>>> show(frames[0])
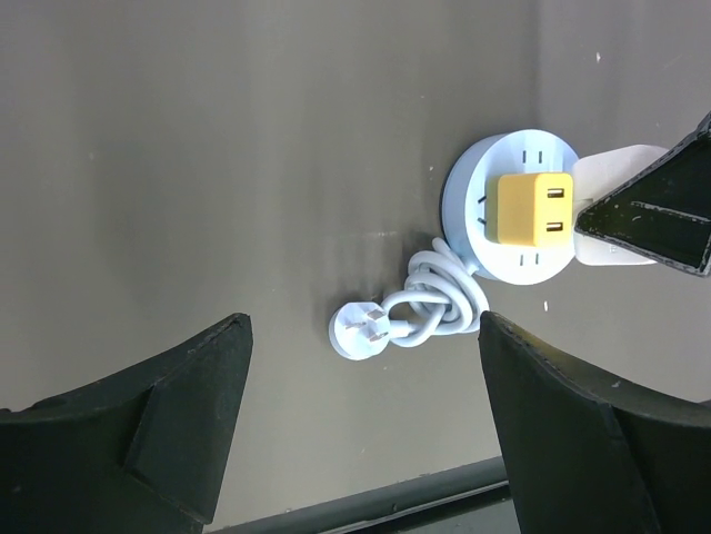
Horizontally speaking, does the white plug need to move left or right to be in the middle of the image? Left.
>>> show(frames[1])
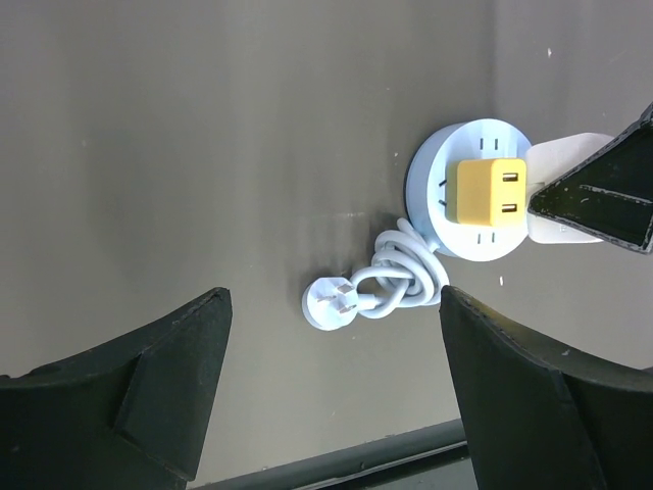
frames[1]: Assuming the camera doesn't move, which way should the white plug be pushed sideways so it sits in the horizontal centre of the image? Left.
